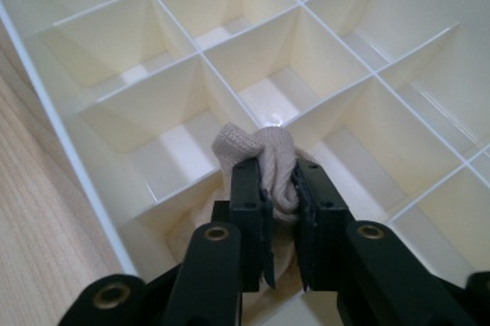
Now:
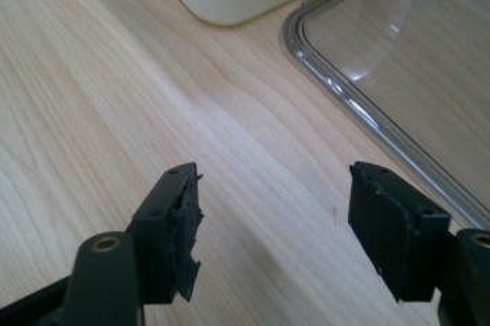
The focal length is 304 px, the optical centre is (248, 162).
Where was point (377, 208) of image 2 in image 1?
on the gripper
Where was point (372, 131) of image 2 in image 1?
out of view
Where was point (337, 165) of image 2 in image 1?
out of view
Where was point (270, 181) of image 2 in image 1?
out of view
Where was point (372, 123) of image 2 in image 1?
out of view
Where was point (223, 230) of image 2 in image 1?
out of view
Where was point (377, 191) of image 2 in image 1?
on the gripper
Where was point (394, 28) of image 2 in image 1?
out of view
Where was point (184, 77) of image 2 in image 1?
out of view
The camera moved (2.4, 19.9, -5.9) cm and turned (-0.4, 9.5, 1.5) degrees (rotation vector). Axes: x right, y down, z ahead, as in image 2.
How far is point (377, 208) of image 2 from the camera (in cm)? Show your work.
In image 1: it moves with the camera, so can't triangulate
Depth: about 8.1 cm
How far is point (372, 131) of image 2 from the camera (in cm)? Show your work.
In image 1: out of view, so can't triangulate
Depth: about 17.9 cm
